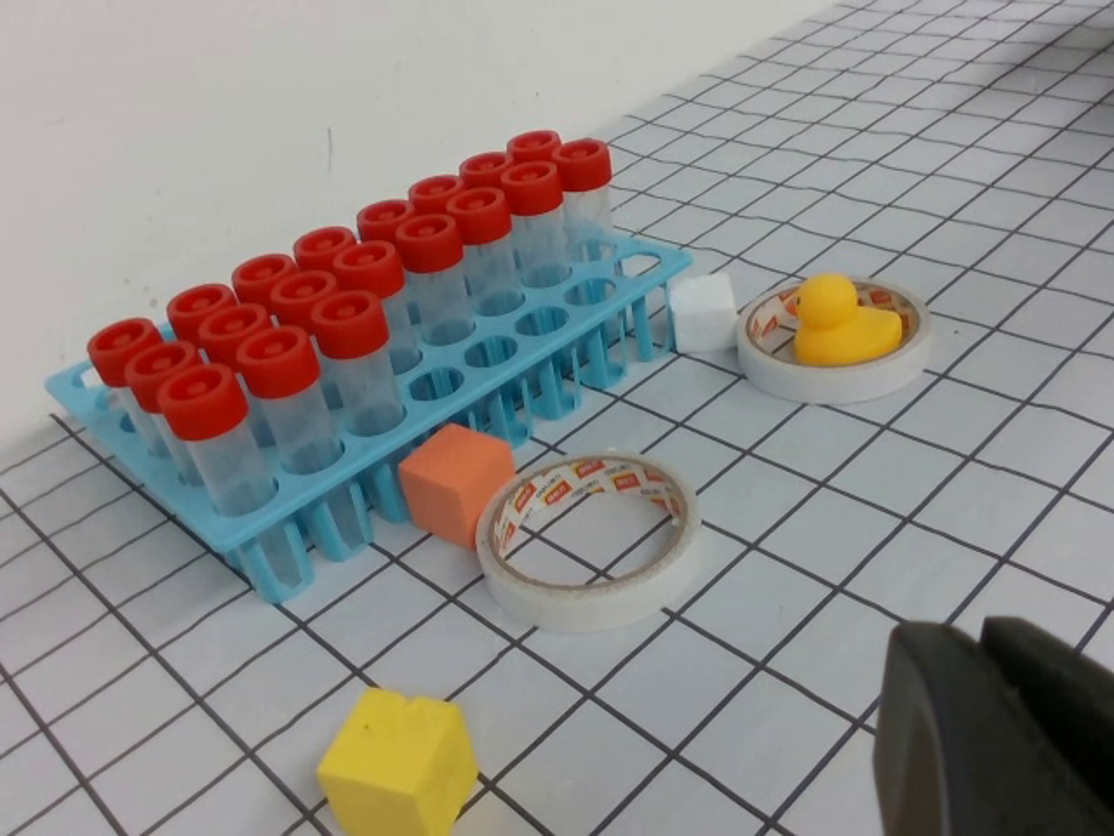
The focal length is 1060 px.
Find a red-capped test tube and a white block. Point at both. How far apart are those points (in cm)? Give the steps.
Red-capped test tube: at (481, 213), depth: about 47.9 cm
White block: at (702, 300), depth: about 54.6 cm
Gap across the image: about 11.3 cm
Depth gap = 54.6 - 47.9 = 6.7 cm
Distance = sqrt(gap across the image^2 + depth gap^2) = sqrt(11.3^2 + 6.7^2) = 13.1 cm
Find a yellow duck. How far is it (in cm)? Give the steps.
Pixel: (841, 331)
Edge pixels: (799, 319), (899, 319)
Span in the image = 899 - 799 = 100 px
Real span: about 4.7 cm
Distance = focal length * real span / span in the image = 1060 * 4.7 / 100 = 49.8 cm
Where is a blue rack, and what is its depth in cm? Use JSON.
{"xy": [524, 364], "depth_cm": 47.8}
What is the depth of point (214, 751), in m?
0.385
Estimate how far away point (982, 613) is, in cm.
38.2
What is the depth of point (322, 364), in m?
0.447
